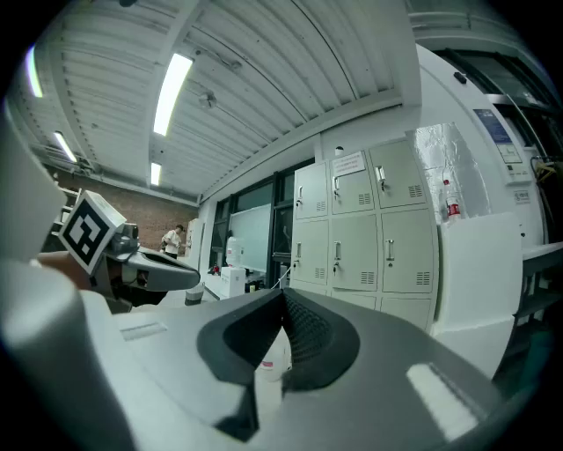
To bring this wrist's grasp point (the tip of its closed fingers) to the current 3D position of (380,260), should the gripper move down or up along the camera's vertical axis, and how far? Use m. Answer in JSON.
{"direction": "down", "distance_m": 0.137}

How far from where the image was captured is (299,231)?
96.6 centimetres

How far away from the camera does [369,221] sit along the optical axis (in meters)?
0.667

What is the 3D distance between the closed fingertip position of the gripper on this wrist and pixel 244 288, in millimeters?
2313

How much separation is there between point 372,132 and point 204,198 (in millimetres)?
4706

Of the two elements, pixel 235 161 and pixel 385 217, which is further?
pixel 235 161

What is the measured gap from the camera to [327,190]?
2.868 feet

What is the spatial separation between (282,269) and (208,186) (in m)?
3.321

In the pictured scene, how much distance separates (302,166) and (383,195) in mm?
1677

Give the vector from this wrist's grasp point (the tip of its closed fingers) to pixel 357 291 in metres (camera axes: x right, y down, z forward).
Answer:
(0.413, 0.316, 0.523)

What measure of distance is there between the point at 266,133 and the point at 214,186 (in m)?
2.485

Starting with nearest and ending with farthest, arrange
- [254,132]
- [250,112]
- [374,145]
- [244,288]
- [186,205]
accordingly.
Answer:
1. [374,145]
2. [250,112]
3. [254,132]
4. [244,288]
5. [186,205]

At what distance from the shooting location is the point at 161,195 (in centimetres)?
339.3

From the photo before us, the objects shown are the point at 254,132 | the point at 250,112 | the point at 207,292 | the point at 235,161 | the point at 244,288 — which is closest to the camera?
the point at 250,112

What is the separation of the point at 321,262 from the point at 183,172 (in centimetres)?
378.9

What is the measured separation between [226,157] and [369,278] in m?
2.906

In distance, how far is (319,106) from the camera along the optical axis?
4.259 feet

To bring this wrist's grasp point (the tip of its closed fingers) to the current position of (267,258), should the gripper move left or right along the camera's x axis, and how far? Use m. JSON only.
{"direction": "left", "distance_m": 0.240}

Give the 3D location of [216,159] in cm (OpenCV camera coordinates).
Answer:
(-140.1, -134.2, 246.6)

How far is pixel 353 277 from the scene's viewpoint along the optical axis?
0.663m

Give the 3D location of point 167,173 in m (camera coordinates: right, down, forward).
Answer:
(-3.136, -1.347, 2.797)

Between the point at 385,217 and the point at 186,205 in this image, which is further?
the point at 186,205

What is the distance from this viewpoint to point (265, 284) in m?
2.025

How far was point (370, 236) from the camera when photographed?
0.646 m

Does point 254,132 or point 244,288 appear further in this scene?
point 244,288

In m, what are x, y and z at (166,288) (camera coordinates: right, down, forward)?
(-0.144, 0.080, 0.123)

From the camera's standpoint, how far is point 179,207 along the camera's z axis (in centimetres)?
396.6
